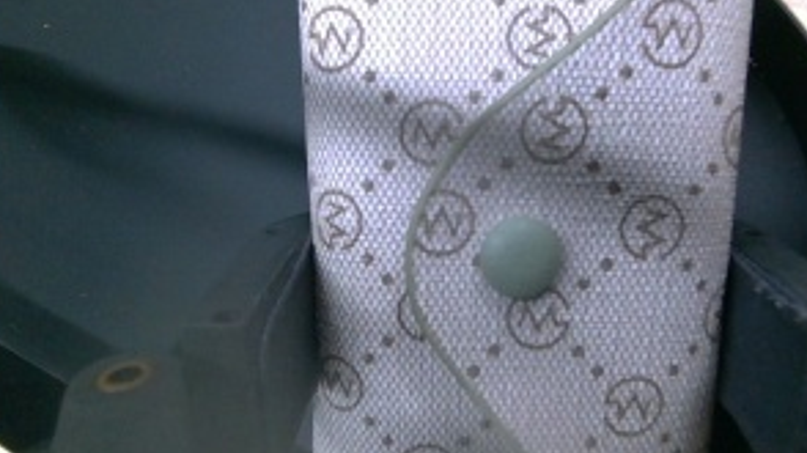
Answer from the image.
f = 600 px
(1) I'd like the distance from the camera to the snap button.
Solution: 3.0 inches.
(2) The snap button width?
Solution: 0.4 inches.
